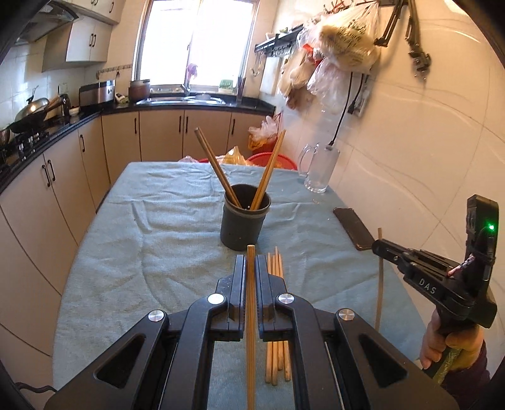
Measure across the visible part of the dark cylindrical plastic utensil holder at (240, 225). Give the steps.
Physical size ≈ 12.5 cm
Edges: (231, 249), (252, 185)
Size in pixels = sqrt((252 - 231)^2 + (249 - 185)^2) = 67 px
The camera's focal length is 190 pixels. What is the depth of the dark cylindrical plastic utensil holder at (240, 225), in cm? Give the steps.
Depth = focal length * physical size / size in pixels = 190 * 12.5 / 67 = 35.4 cm
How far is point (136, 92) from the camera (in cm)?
129.9
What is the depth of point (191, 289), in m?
0.279
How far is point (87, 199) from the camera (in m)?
1.058
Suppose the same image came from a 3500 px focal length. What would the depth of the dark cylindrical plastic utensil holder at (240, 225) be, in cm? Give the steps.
Depth = focal length * physical size / size in pixels = 3500 * 12.5 / 67 = 653.0 cm
